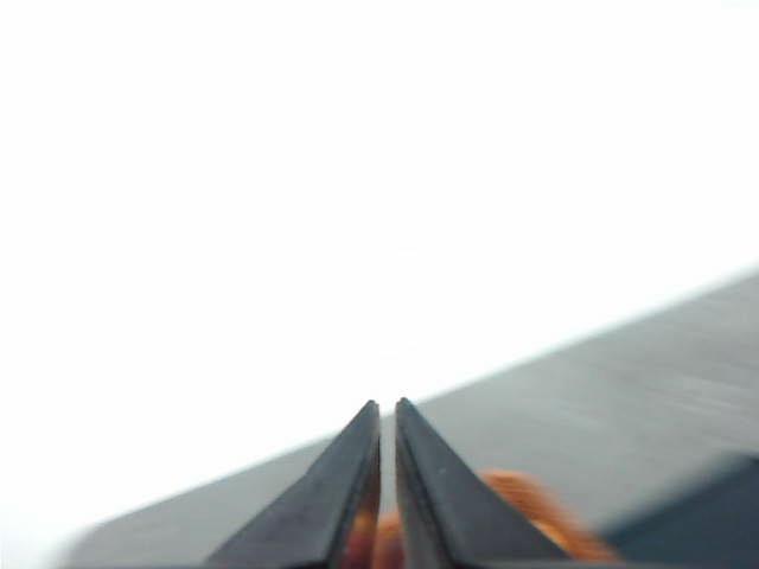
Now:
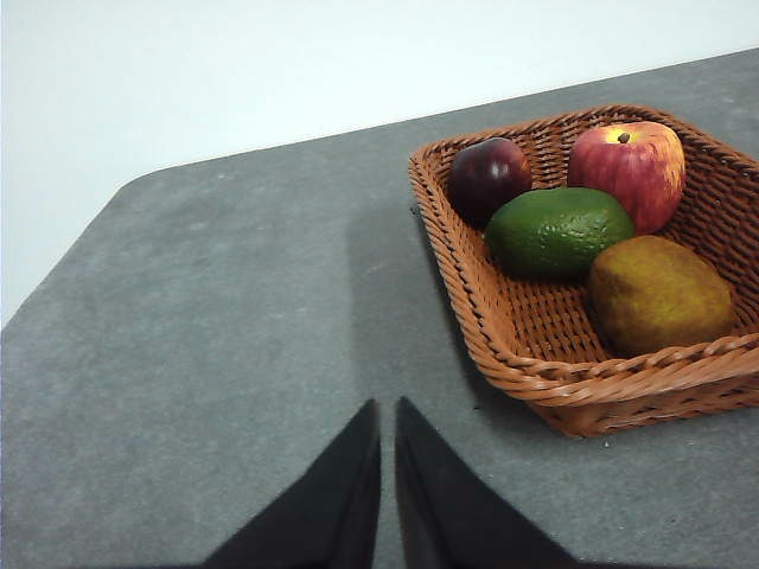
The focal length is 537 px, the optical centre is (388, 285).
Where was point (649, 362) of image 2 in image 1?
out of view
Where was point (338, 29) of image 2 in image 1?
[256, 380]
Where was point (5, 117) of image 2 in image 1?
out of view
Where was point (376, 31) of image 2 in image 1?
[289, 376]
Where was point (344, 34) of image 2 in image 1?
[262, 384]
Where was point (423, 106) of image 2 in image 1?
[336, 424]
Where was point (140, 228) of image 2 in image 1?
out of view
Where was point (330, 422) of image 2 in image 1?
out of view
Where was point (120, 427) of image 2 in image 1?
out of view
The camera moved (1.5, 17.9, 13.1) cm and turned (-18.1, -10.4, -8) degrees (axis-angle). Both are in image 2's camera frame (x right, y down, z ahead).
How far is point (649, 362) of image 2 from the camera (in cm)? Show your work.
Same point in image 1: out of view, so can't triangulate
Estimated depth ≈ 19.9 cm
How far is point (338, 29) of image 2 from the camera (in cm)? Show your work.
Same point in image 1: (256, 380)
Lens distortion: small
Without the rotation = (256, 380) rotated by (18.1, 10.4, 8) degrees = (357, 197)
Disparity in y = 197 − 29 = 168 px
Pixels from centre = 197 − 285 = -88 px
Depth = (focal length × move down − pixels from centre × move ahead) ÷ disparity = (537 × 17.9 − (-88) × 13.1) ÷ 168 = (9612.3 − (-1152.8)) ÷ 168 = 10765.1 ÷ 168 = 64.1 cm
